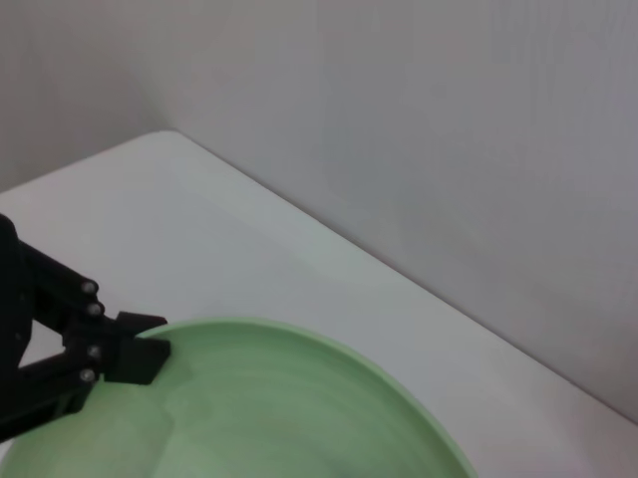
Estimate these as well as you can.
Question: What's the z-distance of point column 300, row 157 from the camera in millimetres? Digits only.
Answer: 567

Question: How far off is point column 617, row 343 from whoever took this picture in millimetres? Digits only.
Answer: 428

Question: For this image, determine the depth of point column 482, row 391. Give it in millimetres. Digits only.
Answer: 463

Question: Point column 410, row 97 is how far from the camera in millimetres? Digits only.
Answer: 439

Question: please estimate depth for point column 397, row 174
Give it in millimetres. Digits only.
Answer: 491

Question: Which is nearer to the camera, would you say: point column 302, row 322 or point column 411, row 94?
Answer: point column 411, row 94

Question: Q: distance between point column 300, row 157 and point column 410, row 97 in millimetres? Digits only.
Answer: 156

